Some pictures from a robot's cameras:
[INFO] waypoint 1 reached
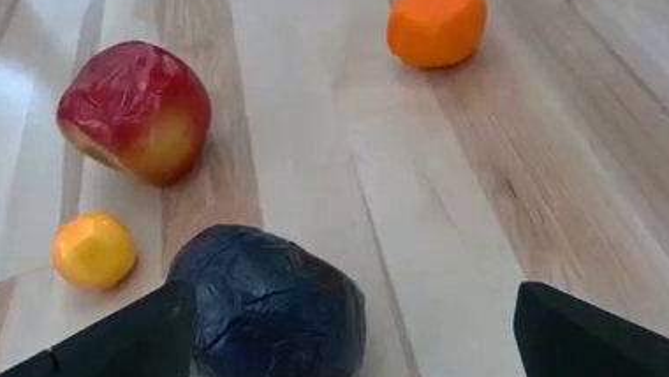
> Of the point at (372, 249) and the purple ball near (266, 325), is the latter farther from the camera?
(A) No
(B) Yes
(A) No
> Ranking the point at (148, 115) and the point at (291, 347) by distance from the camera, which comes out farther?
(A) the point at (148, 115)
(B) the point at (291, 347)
(A) the point at (148, 115)
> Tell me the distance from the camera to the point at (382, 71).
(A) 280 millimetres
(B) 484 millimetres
(A) 280 millimetres
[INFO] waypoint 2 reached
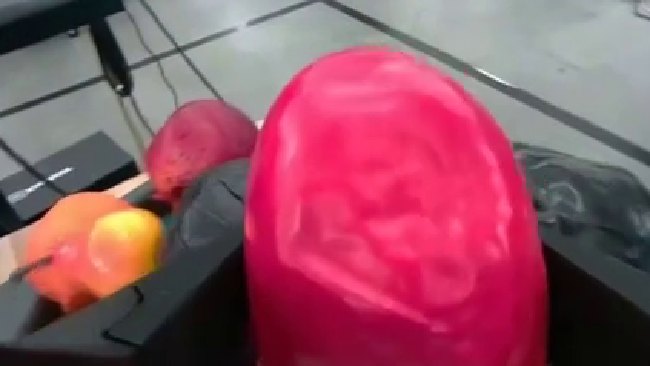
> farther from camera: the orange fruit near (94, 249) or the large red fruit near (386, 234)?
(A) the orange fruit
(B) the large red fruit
(A) the orange fruit
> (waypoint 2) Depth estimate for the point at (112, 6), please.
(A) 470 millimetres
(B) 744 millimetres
(B) 744 millimetres
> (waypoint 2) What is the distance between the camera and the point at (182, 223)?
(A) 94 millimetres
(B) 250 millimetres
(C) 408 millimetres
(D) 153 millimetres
(D) 153 millimetres
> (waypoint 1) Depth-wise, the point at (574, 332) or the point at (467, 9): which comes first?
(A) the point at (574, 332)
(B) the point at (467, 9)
(A) the point at (574, 332)
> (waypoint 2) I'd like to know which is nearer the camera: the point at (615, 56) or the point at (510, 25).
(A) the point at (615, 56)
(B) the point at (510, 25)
(A) the point at (615, 56)
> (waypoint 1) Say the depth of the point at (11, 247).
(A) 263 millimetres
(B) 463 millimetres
(A) 263 millimetres
